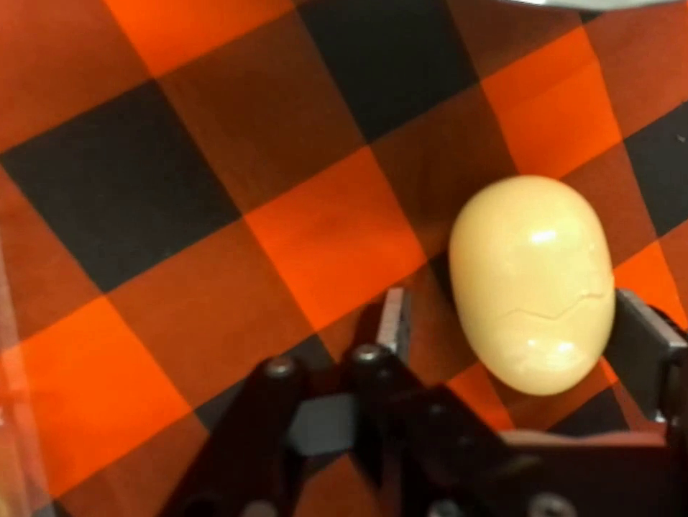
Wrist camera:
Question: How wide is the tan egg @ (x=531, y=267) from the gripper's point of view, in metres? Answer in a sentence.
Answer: The real width of the tan egg @ (x=531, y=267) is roughly 0.042 m.

